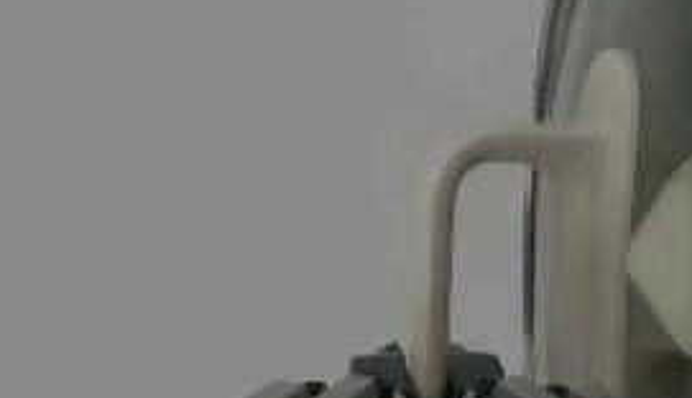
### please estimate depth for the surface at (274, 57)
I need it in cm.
51.5 cm.

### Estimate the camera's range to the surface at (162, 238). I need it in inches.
About 20.9 in from the camera.

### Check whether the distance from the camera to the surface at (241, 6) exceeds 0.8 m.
no

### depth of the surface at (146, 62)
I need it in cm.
I'd say 51.7 cm.

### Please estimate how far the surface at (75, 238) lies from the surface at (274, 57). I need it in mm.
Around 167 mm.

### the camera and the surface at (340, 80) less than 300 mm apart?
no

